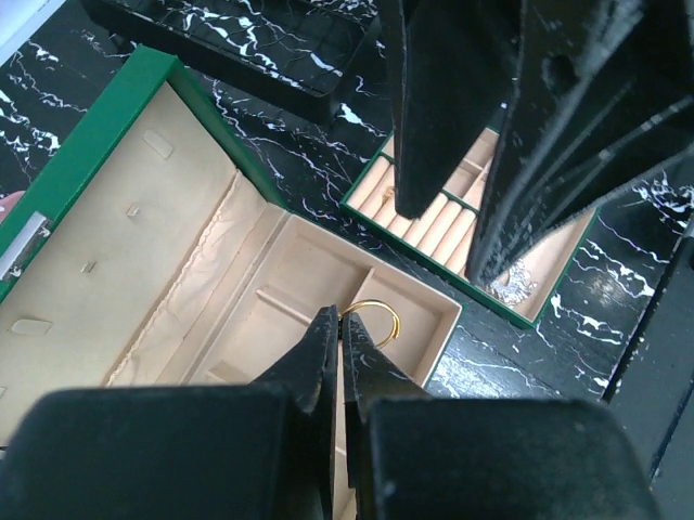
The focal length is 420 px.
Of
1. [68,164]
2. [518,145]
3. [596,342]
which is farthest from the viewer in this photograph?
[596,342]

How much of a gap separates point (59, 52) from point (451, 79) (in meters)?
0.500

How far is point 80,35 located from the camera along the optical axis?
463 mm

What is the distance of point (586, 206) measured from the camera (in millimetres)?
136

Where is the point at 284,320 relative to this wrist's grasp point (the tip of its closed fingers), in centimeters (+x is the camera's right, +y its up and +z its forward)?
(-5.8, -3.4, 24.9)

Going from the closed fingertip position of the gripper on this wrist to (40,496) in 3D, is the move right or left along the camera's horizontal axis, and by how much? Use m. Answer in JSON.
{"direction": "left", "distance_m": 0.019}

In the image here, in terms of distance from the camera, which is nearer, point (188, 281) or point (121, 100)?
point (121, 100)

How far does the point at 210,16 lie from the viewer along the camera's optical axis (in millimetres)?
472

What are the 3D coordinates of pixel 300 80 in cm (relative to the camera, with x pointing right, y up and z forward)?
(-5.2, 19.9, 45.7)

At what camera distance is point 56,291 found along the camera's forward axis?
22.6cm

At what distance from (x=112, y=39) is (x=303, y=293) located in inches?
14.08

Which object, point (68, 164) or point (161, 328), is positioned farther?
point (161, 328)

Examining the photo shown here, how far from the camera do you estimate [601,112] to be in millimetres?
114

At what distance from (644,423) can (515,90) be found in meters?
0.416

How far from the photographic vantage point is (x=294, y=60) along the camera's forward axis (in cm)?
46.2

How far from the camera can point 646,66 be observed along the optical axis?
4.17 inches

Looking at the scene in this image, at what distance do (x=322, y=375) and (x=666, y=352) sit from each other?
45.0 cm

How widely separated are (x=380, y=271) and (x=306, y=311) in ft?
0.263

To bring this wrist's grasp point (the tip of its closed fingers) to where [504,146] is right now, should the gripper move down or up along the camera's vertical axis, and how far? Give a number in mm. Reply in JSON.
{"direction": "up", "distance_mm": 51}

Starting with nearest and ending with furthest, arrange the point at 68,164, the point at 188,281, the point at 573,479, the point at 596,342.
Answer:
the point at 573,479 < the point at 68,164 < the point at 188,281 < the point at 596,342

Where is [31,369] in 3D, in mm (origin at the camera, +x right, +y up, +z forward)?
(-177, -59, 233)

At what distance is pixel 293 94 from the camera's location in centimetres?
38.7

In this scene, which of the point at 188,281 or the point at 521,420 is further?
the point at 188,281

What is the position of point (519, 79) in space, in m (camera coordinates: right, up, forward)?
(0.041, 0.044, 0.100)

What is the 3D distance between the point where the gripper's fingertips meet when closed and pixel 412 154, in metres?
0.066

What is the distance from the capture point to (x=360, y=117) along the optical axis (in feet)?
1.478

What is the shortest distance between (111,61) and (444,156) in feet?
1.484
